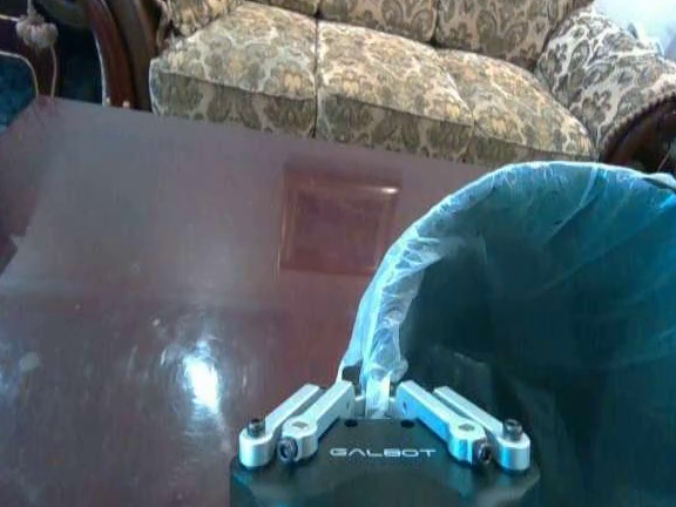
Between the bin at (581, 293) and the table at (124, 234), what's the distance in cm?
61.1cm or so.

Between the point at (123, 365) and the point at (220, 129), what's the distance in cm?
49.8cm or so.

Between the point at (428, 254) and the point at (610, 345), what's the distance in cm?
16.4cm or so.

